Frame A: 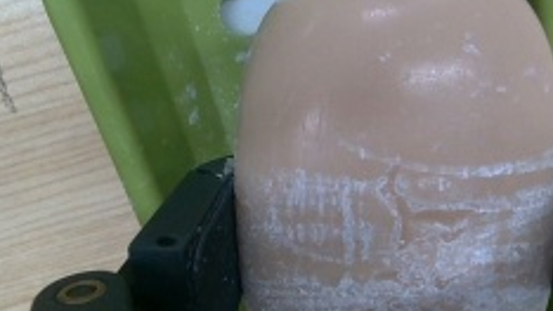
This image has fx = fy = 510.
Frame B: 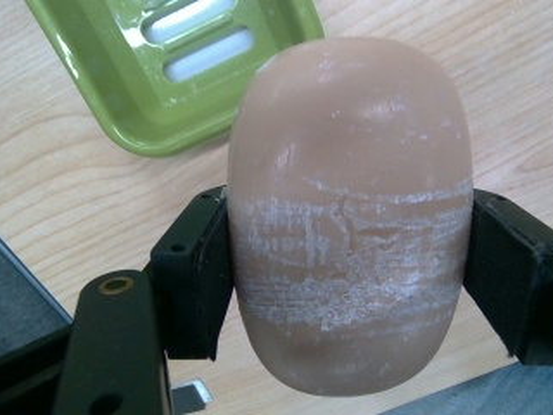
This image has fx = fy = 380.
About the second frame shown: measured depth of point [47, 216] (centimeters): 20.9
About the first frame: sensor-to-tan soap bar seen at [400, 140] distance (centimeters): 6.4
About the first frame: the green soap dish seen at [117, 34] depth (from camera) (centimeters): 10.8
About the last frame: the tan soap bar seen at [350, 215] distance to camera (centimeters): 6.5
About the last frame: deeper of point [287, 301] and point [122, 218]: point [122, 218]
